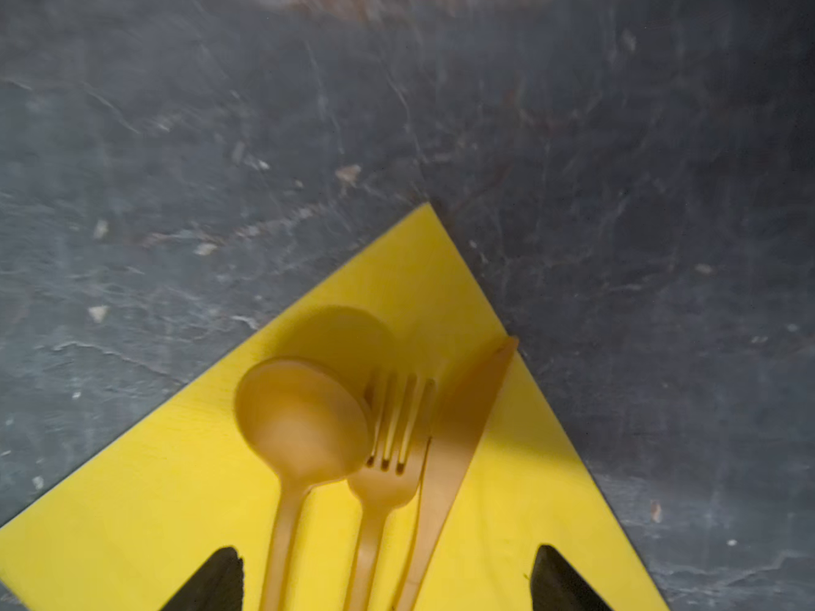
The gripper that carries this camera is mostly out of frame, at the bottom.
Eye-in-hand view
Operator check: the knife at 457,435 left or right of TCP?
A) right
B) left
A) right
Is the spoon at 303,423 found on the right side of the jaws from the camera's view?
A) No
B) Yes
A) No
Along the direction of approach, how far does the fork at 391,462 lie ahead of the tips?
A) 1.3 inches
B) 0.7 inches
A) 1.3 inches
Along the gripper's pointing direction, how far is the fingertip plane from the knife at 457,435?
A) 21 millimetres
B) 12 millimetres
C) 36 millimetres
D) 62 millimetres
C) 36 millimetres
